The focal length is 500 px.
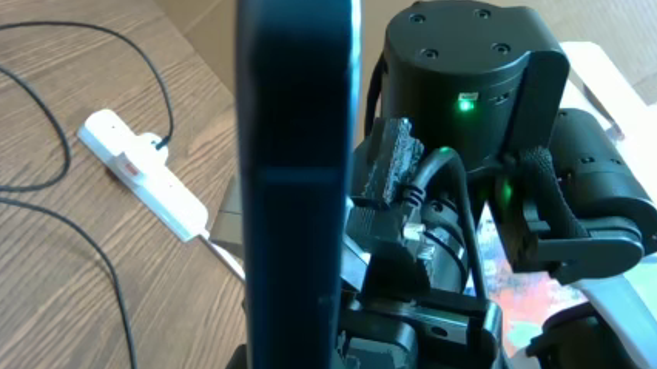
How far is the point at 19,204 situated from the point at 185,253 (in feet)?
0.734

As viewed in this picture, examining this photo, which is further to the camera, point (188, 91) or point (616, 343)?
point (188, 91)

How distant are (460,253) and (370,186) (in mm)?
93

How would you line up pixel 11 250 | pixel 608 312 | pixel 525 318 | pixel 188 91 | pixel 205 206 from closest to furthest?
pixel 608 312, pixel 11 250, pixel 205 206, pixel 188 91, pixel 525 318

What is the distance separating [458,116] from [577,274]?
0.367 feet

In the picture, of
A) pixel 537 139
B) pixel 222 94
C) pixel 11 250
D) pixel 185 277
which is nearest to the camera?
pixel 537 139

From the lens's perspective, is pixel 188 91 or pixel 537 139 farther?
pixel 188 91

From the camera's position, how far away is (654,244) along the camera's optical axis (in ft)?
0.868

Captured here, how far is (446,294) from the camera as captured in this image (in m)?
0.188

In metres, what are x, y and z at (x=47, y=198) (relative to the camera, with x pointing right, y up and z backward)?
(-0.314, -0.015, -0.535)

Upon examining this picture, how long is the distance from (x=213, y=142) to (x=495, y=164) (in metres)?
0.675

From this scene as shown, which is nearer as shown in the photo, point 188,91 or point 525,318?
point 188,91

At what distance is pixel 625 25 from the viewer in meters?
0.855

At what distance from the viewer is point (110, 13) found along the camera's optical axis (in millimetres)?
800

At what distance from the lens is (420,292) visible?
0.618 feet

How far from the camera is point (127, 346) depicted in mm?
526

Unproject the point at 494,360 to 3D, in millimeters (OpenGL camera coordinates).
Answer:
(60, -65, -187)

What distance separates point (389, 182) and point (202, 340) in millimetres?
536

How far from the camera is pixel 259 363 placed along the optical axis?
0.059m

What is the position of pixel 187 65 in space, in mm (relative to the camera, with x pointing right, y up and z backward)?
(-260, 218, -907)

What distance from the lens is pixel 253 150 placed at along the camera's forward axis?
4.6 cm

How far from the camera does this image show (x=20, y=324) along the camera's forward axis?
1.465ft

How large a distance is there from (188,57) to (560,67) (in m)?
0.831
